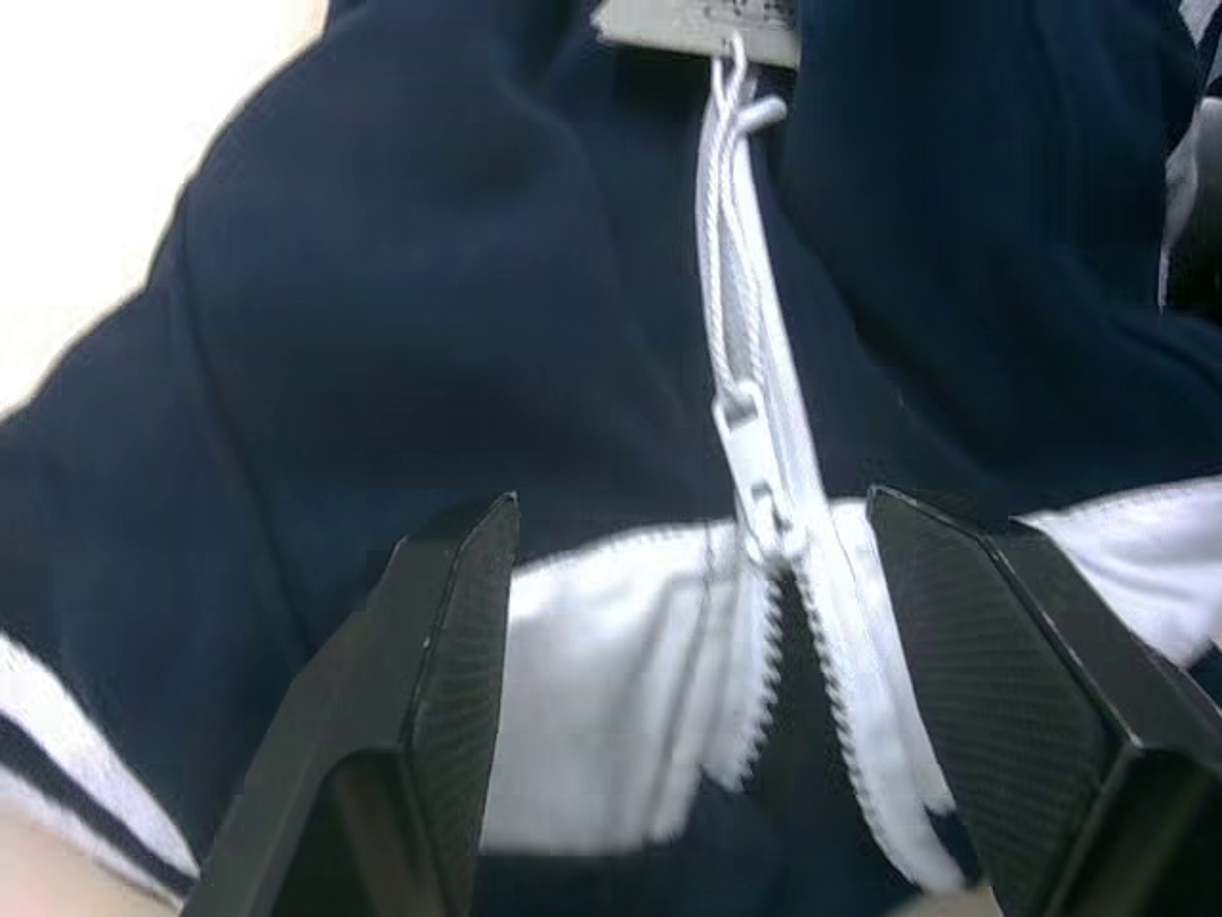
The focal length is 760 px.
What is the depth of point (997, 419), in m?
0.146
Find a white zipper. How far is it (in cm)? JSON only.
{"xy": [760, 421], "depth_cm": 13.1}
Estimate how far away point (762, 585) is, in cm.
12.5
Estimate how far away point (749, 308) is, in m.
0.134
